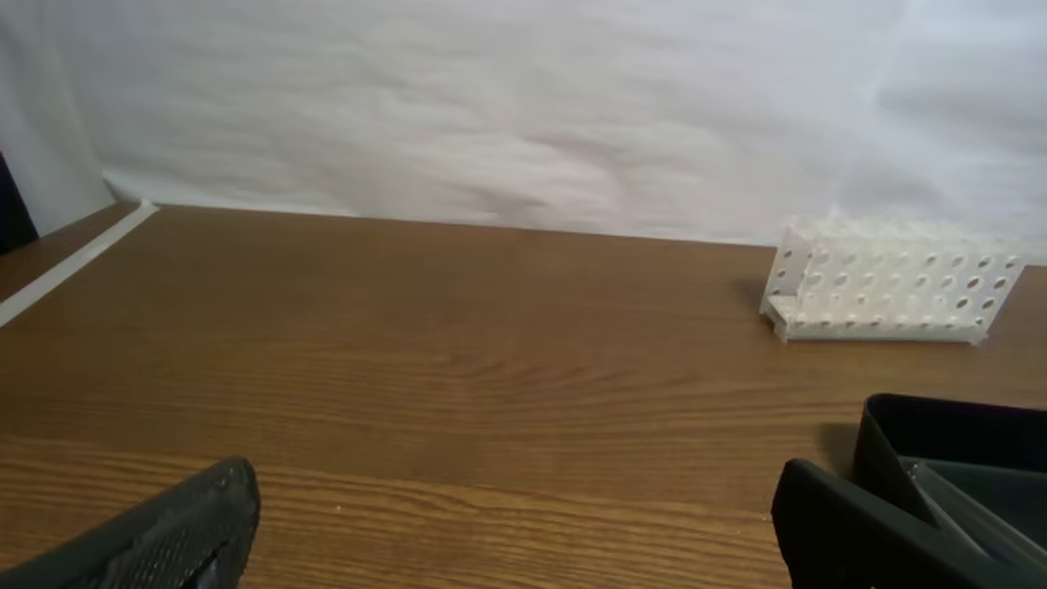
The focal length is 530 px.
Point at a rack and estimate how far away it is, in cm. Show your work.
Pixel: (889, 282)
Edge pixels: (892, 339), (895, 219)
Apparent span = sqrt((895 - 892)**2 + (339 - 219)**2) = 120 px
Actual span ~ 10.0 cm
Depth = focal length * actual span / apparent span = 530 * 10.0 / 120 = 44.2 cm
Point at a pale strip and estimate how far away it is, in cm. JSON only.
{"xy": [74, 262], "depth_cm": 53.3}
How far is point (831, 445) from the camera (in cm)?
34.3
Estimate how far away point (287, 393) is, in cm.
37.3
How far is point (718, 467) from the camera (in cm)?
32.5
